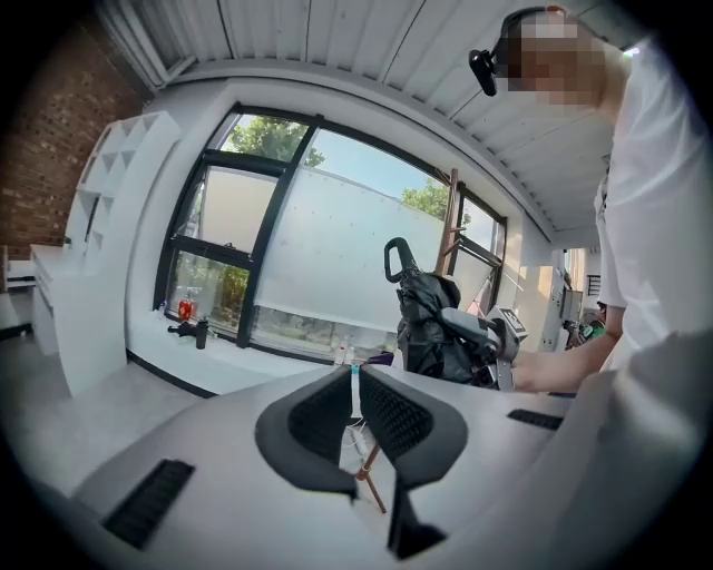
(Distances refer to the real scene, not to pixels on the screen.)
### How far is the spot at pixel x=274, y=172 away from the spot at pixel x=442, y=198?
~1.72 meters

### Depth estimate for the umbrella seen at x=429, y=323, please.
~0.21 meters

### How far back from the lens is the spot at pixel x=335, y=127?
~1.30 meters

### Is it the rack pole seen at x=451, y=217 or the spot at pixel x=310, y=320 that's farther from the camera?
The spot at pixel x=310, y=320

